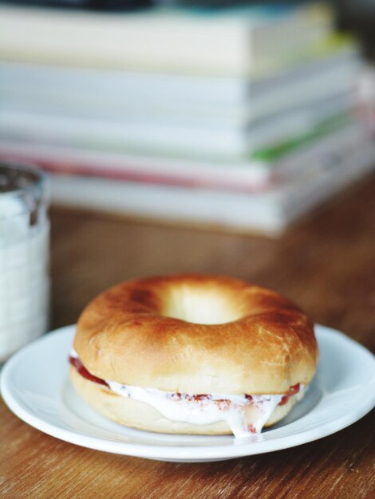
### depth from camera for the bagel
(1) 27.7 cm
(2) 49.7 cm
(3) 89.1 cm
2

### Would the spot at <360, 312> be more than 28 cm from the camera in this shot?
(1) No
(2) Yes
2

### How far apart are the bagel seen at <192, 355> and the spot at <360, 312> in real space, point to point?
(1) 21.9 cm
(2) 11.0 cm
1

### 75 cm — is the spot at <53, 384> closer than that to the camera?
(1) No
(2) Yes
2

### So how far is the spot at <8, 172> from the spot at <53, 384>?
(1) 4.0 cm
(2) 13.7 cm
(3) 7.4 cm
(4) 2.2 cm
2

### Range to the spot at <325, 366>?
(1) 57.4 cm
(2) 13.1 cm
(3) 120.1 cm
(4) 27.4 cm
1

### Under 50 cm from the camera, the spot at <8, 172>?
(1) Yes
(2) No
2

